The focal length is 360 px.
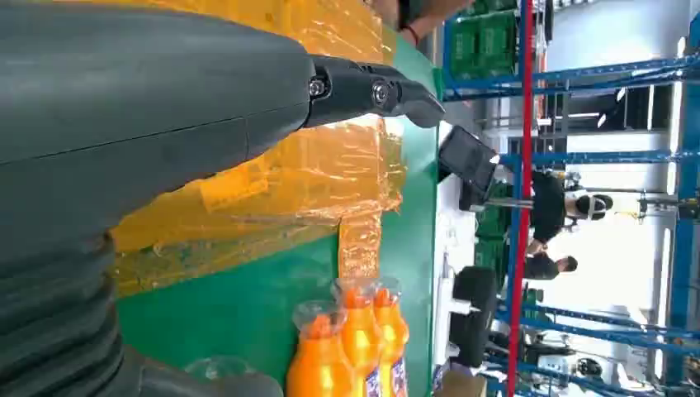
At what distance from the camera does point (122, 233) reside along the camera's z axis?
0.844 feet

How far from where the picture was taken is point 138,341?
0.276 metres

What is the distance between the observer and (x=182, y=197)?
29.6 centimetres

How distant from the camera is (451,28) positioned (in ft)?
9.252
